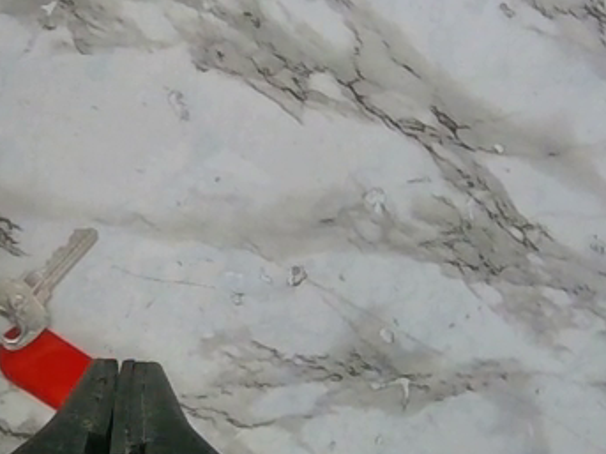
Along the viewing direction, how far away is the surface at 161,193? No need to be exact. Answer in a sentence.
I'd say 28 cm.
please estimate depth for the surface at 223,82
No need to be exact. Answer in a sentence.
Its depth is about 30 cm.
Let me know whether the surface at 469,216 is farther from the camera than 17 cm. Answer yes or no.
Yes
